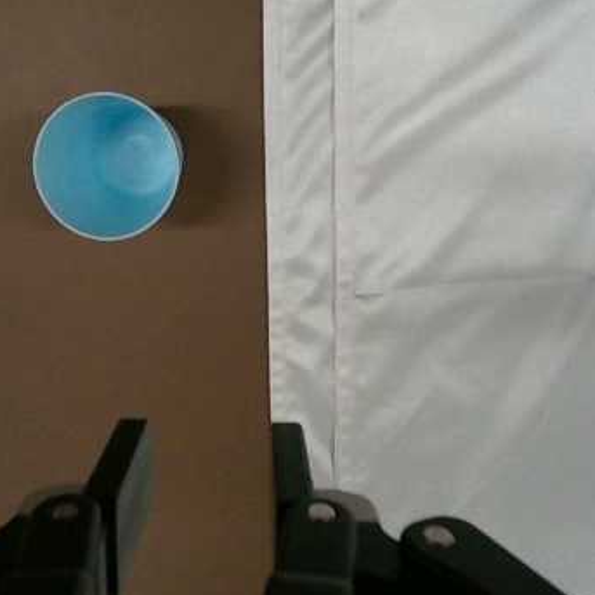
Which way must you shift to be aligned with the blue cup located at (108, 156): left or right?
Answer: Compared with the jaws, the blue cup located at (108, 156) is off to the left.
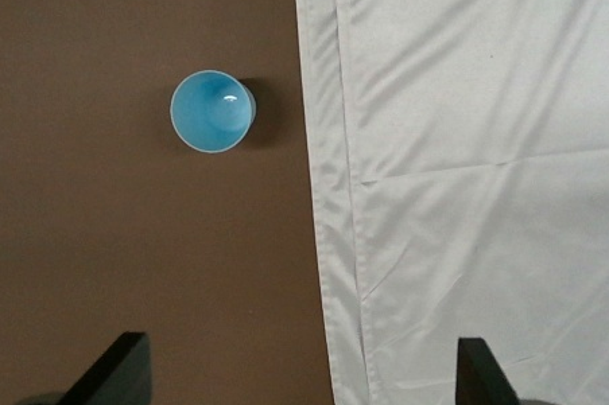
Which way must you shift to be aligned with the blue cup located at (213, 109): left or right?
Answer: Compared with the jaws, the blue cup located at (213, 109) is off to the left.
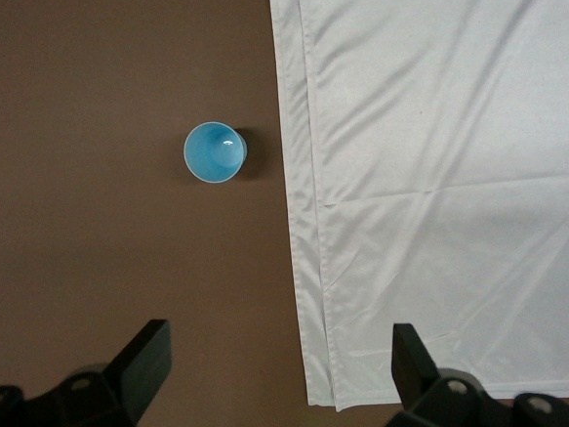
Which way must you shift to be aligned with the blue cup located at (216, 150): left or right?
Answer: Compared with the jaws, the blue cup located at (216, 150) is off to the left.
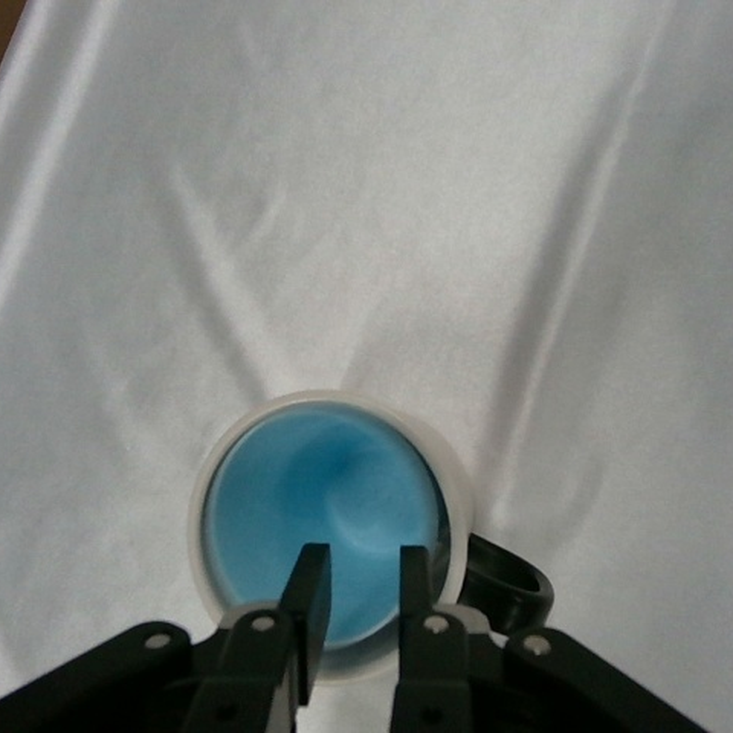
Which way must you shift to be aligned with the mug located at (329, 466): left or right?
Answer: Compared with the jaws, the mug located at (329, 466) is off to the left.
